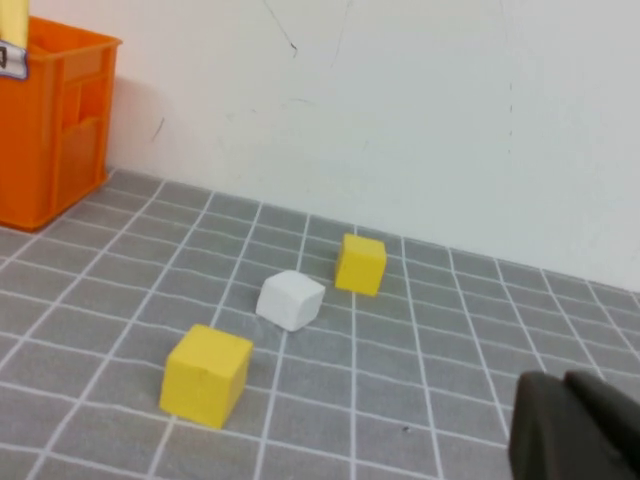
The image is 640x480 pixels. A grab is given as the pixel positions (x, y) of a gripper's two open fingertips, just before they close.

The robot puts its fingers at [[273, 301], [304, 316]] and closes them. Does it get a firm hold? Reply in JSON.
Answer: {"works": false, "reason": "too_narrow"}

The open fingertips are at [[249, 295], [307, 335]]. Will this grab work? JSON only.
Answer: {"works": true}

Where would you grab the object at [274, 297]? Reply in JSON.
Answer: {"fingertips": [[258, 292], [320, 326]]}

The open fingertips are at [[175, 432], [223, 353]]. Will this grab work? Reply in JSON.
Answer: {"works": true}

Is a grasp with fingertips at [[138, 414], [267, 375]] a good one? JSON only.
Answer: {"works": true}

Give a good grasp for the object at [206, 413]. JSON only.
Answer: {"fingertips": [[155, 373], [254, 406]]}

